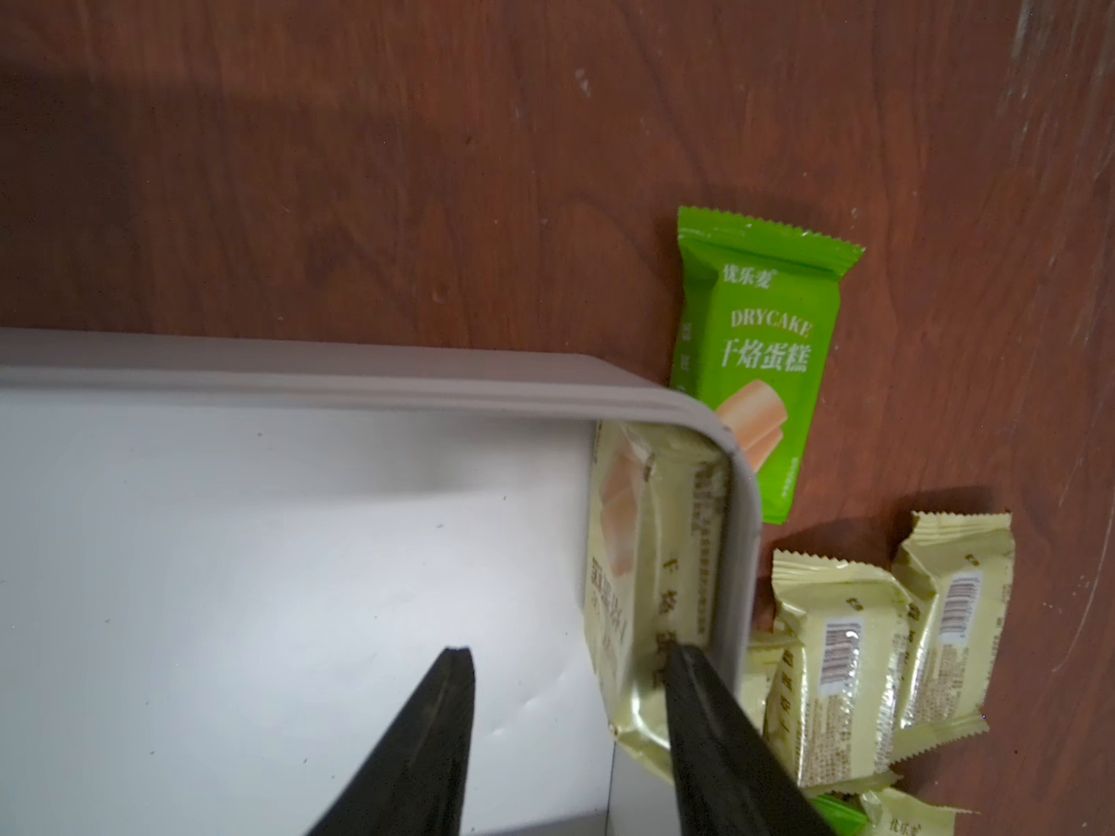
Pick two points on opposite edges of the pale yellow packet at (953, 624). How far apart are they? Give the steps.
True size ~ 8.6 cm
Edges: (953, 514), (953, 739)
Size in the image = 739 - 514 = 225 px
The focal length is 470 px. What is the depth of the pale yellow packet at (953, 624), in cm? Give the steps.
Distance from the camera = focal length * true size / size in the image = 470 * 8.6 / 225 = 18.0 cm
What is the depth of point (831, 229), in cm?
14.9
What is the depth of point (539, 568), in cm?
14.3
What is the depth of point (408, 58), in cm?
11.1
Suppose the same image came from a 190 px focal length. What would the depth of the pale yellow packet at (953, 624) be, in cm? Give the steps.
Distance from the camera = focal length * true size / size in the image = 190 * 8.6 / 225 = 7.3 cm
